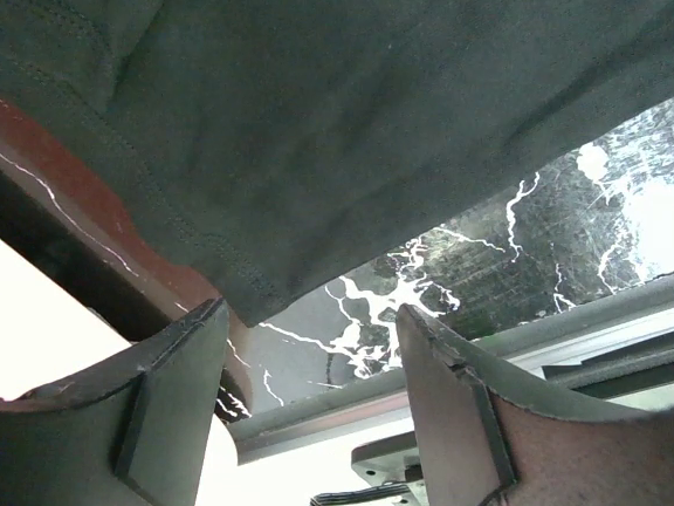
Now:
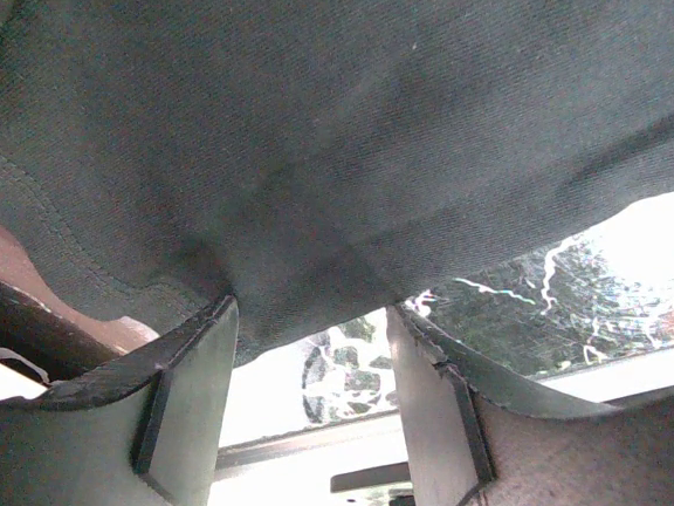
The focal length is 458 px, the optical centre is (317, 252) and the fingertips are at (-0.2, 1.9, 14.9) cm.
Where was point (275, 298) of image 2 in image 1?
[302, 248]
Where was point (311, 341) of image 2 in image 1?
[331, 293]
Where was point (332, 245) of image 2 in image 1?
[344, 199]
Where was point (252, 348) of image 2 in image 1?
[284, 296]
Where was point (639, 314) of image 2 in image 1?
[591, 260]
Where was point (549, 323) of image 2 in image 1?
[520, 271]
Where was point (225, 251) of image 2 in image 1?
[266, 206]
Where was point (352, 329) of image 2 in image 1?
[364, 281]
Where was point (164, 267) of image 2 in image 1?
[222, 220]
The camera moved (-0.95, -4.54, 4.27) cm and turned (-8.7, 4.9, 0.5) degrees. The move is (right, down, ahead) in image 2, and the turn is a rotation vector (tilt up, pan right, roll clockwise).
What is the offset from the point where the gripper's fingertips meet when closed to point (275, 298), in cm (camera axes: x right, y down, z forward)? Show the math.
In image 1: (302, 248)
Lens distortion: small
Corrected for the turn = (302, 248) rotated by (8.7, -4.9, -0.5) degrees = (262, 178)
Shift in y = 178 - 298 = -120 px
Pixels from centre = 178 - 252 = -74 px
Depth = (focal length · move down - pixels from centre · move ahead) / shift = (458 · (-4.54) - (-74) · 4.27) / (-120) = (-2079.32 - (-315.98)) / (-120) = -1763.34 / (-120) = 14.7 cm
Right of the camera = (x - centre x) · depth / focal length = (275 - 317) · 14.7 / 458 = -1.3 cm
Down from the camera = (y - centre y) · depth / focal length = (298 - 252) · 14.7 / 458 = 1.5 cm
Offset = (right, down, depth) - fingertips = (-1.3, 1.5, 14.7) - (-0.2, 1.9, 14.9) = (-1.1, -0.4, -0.2) cm
Would the fingertips close on that exact spot? yes
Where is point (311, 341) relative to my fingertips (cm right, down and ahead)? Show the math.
In image 1: (331, 293)
Lens distortion: small
Corrected for the turn = (331, 293) rotated by (8.7, -4.9, -0.5) degrees = (292, 223)
Shift in y = 223 - 341 = -118 px
Pixels from centre = 223 - 252 = -29 px
Depth = (focal length · move down - pixels from centre · move ahead) / shift = (458 · (-4.54) - (-29) · 4.27) / (-118) = (-2079.32 - (-123.83)) / (-118) = -1955.49 / (-118) = 16.6 cm
Right of the camera = (x - centre x) · depth / focal length = (311 - 317) · 16.6 / 458 = -0.2 cm
Down from the camera = (y - centre y) · depth / focal length = (341 - 252) · 16.6 / 458 = 3.2 cm
Offset = (right, down, depth) - fingertips = (-0.2, 3.2, 16.6) - (-0.2, 1.9, 14.9) = (0.0, 1.3, 1.7) cm
Would the fingertips close on that exact spot? no
